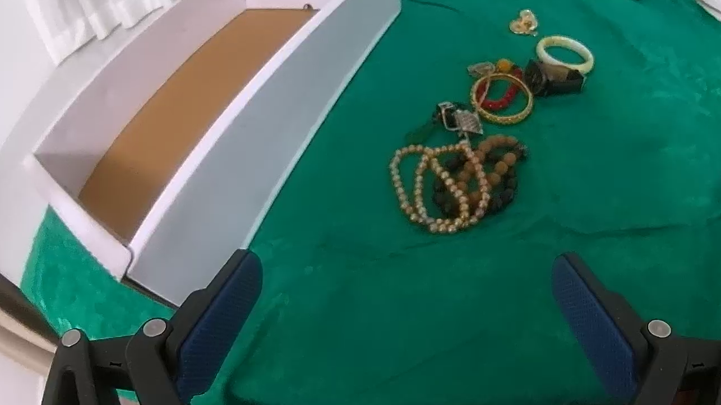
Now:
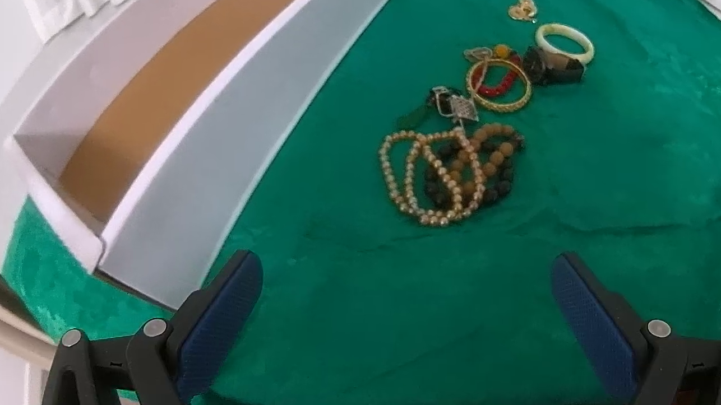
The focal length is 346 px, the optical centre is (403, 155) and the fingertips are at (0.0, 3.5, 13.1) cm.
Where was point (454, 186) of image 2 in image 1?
[460, 196]
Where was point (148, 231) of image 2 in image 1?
[173, 243]
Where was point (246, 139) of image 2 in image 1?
[263, 157]
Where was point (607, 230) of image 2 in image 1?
[606, 233]
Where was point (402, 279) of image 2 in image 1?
[413, 284]
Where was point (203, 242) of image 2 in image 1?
[224, 254]
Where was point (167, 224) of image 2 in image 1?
[191, 236]
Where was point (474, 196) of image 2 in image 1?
[479, 204]
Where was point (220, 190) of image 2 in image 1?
[240, 205]
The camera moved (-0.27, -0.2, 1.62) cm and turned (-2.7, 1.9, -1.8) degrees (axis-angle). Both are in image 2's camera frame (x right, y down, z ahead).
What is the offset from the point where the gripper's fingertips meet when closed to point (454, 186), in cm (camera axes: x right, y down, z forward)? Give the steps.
Same point in image 1: (460, 196)
Lens distortion: small
Without the rotation = (460, 196) rotated by (2.7, -1.9, 1.8) degrees = (447, 181)
Disparity in x = 447 − 454 = -7 px, too small to triangulate
Depth ≈ 24.0 cm
Right of the camera = (x − centre x) × depth / focal length = (454 − 403) × 24.0 / 346 = 3.5 cm
Down from the camera = (y − centre y) × depth / focal length = (186 − 155) × 24.0 / 346 = 2.2 cm
Offset = (right, down, depth) − fingertips = (3.5, 2.2, 24.0) − (0.0, 3.5, 13.1) = (3.5, -1.3, 10.9) cm
Between the fingers? no
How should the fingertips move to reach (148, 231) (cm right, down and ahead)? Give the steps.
Same point in image 1: (173, 243)
Lens distortion: noticeable, but triangulation still works here
Without the rotation = (173, 243) rotated by (2.7, -1.9, 1.8) degrees = (156, 220)
Disparity in y = 220 − 231 = -11 px
Pixels from centre = 220 − 155 = 65 px
Depth = (focal length × move down − pixels from centre × move ahead) / disparity = (346 × (-0.2) − 65 × 1.62) / (-11) = (-69.2 − 105.3) / (-11) = -174.5 / (-11) = 15.9 cm
Right of the camera ≈ -15.0 cm
Down from the camera ≈ 4.4 cm
Offset = (right, down, depth) − fingertips = (-15.0, 4.4, 15.9) − (0.0, 3.5, 13.1) = (-15.0, 0.9, 2.8) cm
Between the fingers? no
